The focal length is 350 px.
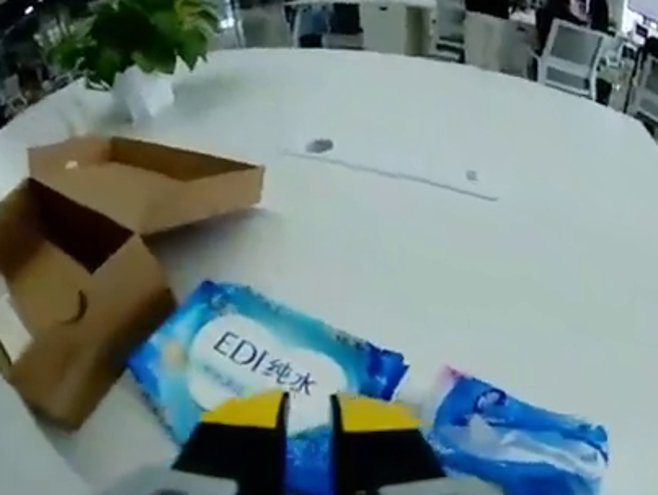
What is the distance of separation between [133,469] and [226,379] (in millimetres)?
108

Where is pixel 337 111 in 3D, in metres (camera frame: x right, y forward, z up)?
(0.016, 0.562, 0.232)

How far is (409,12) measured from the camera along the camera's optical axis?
245.3 centimetres

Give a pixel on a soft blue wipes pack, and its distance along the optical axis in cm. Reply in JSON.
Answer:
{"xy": [262, 373], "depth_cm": 20.6}

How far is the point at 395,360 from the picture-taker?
0.682 feet

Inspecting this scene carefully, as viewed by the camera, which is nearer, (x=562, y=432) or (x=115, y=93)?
(x=562, y=432)

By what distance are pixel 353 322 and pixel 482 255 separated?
144mm

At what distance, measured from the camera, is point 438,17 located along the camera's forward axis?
2379mm

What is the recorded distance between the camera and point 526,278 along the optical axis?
0.942ft

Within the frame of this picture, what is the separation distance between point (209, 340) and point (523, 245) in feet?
1.00

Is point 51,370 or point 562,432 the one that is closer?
point 562,432

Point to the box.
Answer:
(82, 276)

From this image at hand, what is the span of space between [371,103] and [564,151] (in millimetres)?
351

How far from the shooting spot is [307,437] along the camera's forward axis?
0.577 ft

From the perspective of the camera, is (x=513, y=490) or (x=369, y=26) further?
(x=369, y=26)

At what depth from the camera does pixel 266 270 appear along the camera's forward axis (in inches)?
12.35

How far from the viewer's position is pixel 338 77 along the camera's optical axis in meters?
0.70

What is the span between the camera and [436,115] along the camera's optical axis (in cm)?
53.9

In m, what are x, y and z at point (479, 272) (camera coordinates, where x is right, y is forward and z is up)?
(0.139, 0.297, -0.024)
